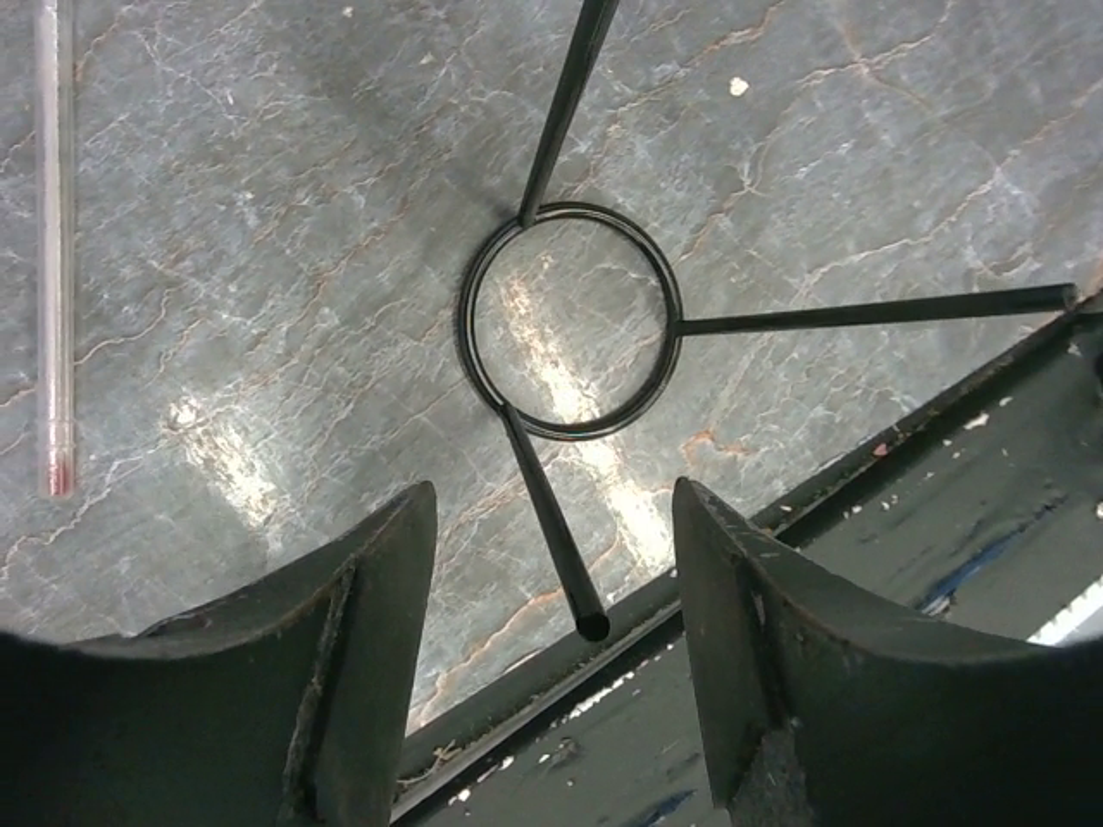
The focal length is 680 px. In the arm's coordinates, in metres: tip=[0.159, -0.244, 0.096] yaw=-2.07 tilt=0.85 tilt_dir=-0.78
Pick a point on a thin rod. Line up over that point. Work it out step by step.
Thin rod: pixel (538, 181)
Going straight down, the gripper lands at: (545, 495)
Offset right in the picture: about 0.009 m
Offset up in the picture: about 0.081 m
Picture right, in the arm's axes = (cos(yaw), sin(yaw)) = (cos(-2.07), sin(-2.07)) = (-0.479, -0.878)
Picture up, in the arm's axes = (-sin(yaw), cos(yaw)) = (0.878, -0.479)
Move = offset right * picture right + offset up * picture up = 0.009 * (-0.479, -0.878) + 0.081 * (0.878, -0.479) = (0.067, -0.047) m
New position = tip + move = (0.159, -0.244) + (0.067, -0.047) = (0.226, -0.291) m
Length of the move = sqrt(0.067^2 + (-0.047)^2) = 0.082 m
Lined up before moving (within 0.02 m)? 0.082 >= 0.02, so no
